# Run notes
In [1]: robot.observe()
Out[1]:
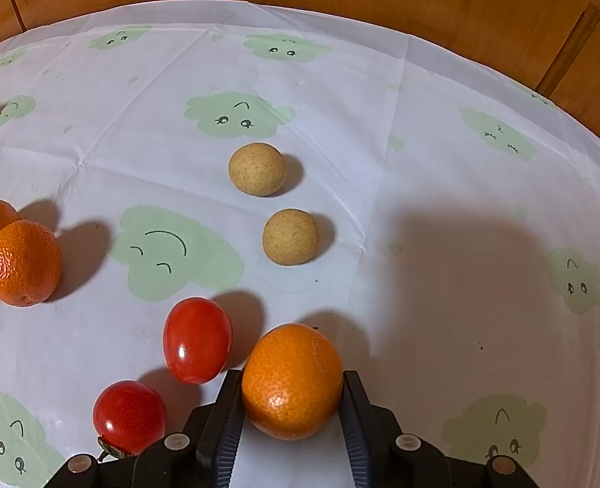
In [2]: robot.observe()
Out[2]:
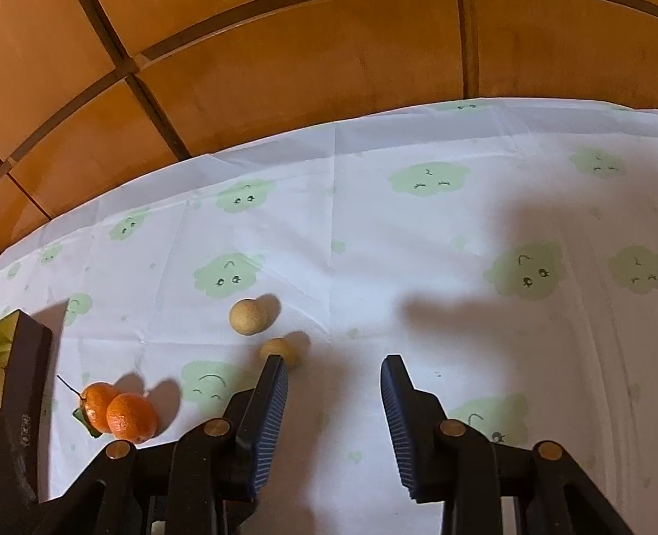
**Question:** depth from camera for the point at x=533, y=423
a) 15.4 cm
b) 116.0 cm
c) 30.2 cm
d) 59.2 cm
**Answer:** a) 15.4 cm

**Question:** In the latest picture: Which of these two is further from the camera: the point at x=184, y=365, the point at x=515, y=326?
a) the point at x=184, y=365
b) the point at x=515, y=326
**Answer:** a) the point at x=184, y=365

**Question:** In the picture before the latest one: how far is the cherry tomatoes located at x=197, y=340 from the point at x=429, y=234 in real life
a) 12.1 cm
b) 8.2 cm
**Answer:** a) 12.1 cm

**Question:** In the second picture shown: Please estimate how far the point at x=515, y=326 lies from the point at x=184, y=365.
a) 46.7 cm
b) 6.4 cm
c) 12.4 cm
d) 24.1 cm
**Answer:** d) 24.1 cm

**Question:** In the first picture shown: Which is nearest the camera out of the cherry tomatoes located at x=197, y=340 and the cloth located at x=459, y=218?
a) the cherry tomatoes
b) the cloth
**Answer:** a) the cherry tomatoes

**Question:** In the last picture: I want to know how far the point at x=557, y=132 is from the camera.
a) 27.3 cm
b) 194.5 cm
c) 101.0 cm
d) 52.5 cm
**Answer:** a) 27.3 cm

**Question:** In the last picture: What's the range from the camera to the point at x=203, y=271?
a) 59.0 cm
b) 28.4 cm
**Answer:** b) 28.4 cm

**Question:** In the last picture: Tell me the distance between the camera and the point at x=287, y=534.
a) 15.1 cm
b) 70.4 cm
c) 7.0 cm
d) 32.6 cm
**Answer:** a) 15.1 cm

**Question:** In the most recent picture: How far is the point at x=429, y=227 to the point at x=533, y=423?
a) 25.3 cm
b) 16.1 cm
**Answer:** b) 16.1 cm

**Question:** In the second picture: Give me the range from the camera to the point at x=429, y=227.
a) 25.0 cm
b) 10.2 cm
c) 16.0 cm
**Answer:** a) 25.0 cm

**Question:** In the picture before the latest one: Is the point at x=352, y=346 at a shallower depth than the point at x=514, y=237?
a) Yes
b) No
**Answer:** a) Yes

